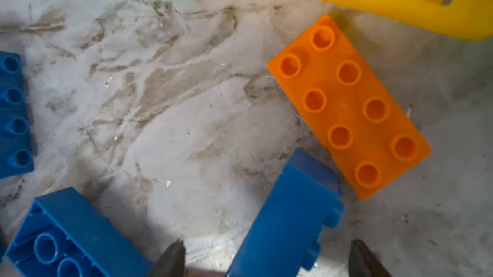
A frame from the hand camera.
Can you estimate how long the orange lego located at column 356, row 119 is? ~63 millimetres
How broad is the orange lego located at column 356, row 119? ~31 millimetres
